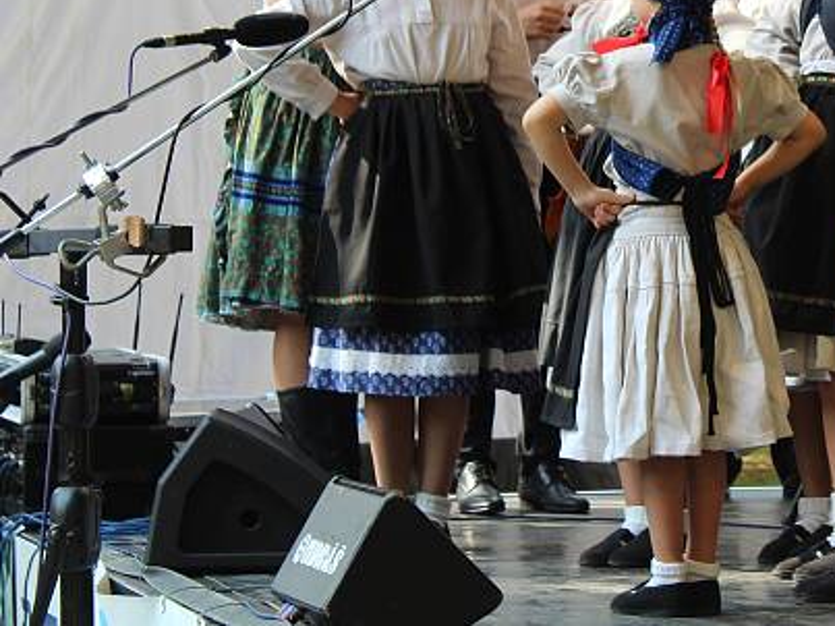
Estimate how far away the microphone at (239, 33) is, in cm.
776.8
